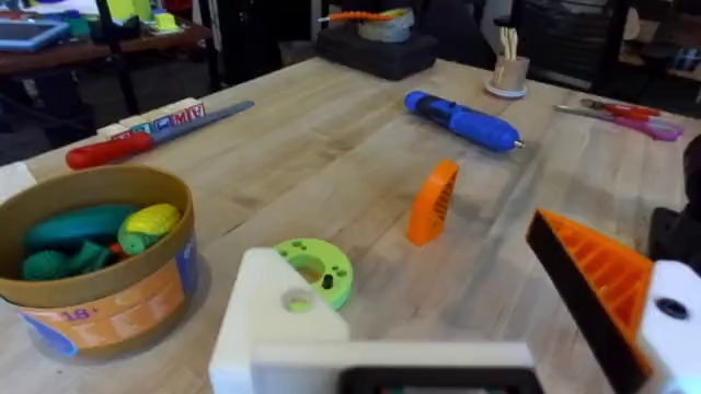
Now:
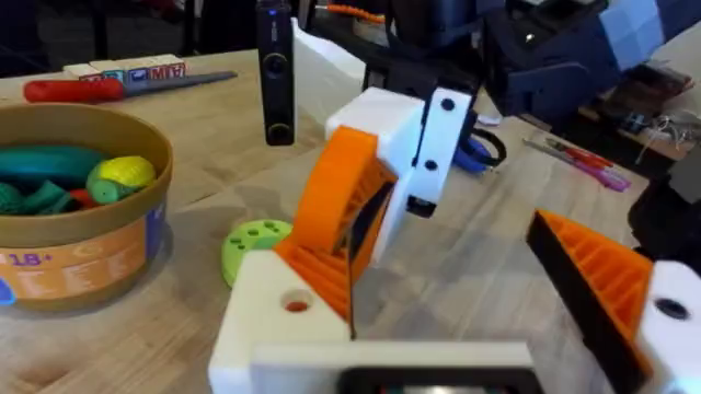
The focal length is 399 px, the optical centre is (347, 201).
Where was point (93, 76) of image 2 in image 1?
[123, 133]
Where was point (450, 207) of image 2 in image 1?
[480, 195]
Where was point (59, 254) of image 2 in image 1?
[104, 305]
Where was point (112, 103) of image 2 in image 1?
[141, 155]
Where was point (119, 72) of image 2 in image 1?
[146, 125]
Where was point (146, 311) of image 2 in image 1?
[193, 344]
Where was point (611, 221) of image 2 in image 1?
[665, 175]
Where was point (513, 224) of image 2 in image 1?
[551, 199]
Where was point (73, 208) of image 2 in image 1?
[111, 262]
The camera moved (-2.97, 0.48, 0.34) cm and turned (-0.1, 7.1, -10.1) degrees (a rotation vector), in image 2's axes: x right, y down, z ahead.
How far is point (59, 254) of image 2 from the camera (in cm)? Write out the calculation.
Match in image 1: (104, 305)
Lens distortion: small
Corrected for the turn = (104, 305) rotated by (0.1, -7.1, 10.1) degrees = (14, 261)
Disparity in x = 14 - 59 = -45 px
Pixels from centre = 14 - 347 = -333 px
Depth = (focal length · move right - pixels from centre · move ahead) / disparity = (399 · (-2.97) - (-333) · 0.34) / (-45) = (-1185.03 - (-113.22)) / (-45) = -1071.81 / (-45) = 23.8 cm
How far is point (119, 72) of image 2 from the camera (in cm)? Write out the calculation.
Match in image 1: (146, 125)
Lens distortion: small
Corrected for the turn = (146, 125) rotated by (0.1, -7.1, 10.1) degrees = (98, 78)
Disparity in x = 98 - 119 = -21 px
Pixels from centre = 98 - 347 = -249 px
Depth = (focal length · move right - pixels from centre · move ahead) / disparity = (399 · (-2.97) - (-249) · 0.34) / (-21) = (-1185.03 - (-84.66)) / (-21) = -1100.37 / (-21) = 52.4 cm
